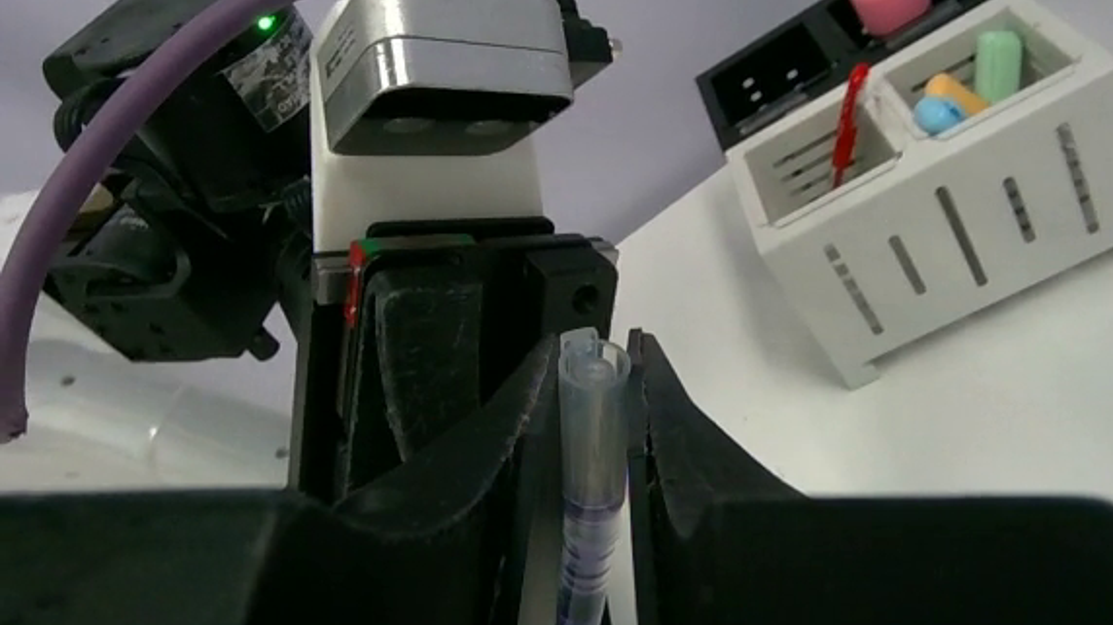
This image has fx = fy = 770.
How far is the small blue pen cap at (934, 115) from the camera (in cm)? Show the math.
Physical span ~ 2.3 cm
Edges: (915, 115), (964, 115)
Span in the image = 964 - 915 = 49 px
Depth = focal length * physical span / span in the image = 770 * 2.3 / 49 = 36.1 cm
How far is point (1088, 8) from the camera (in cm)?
57.7
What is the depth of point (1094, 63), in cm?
35.6
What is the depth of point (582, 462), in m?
0.128
